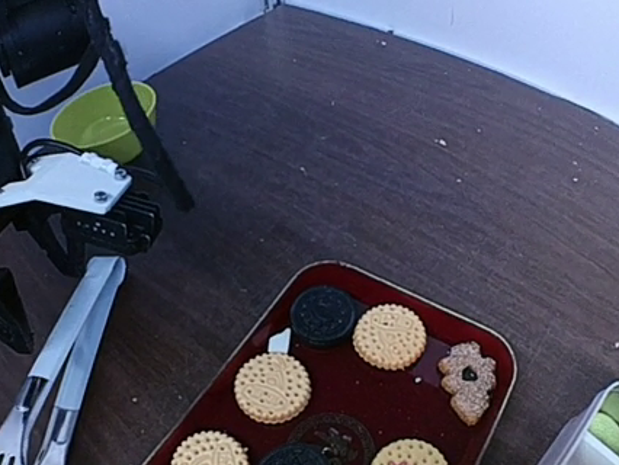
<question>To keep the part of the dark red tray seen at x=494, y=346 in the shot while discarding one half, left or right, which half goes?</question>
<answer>Left.</answer>
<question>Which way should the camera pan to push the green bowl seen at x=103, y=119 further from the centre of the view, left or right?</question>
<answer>Right.</answer>
